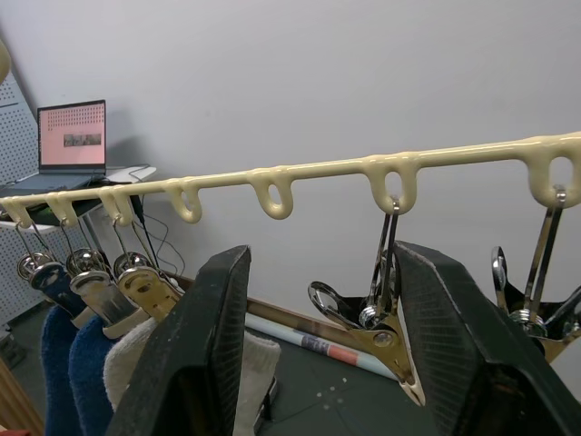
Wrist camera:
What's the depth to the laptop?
112.2 centimeters

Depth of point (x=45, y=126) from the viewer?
117.8 centimeters

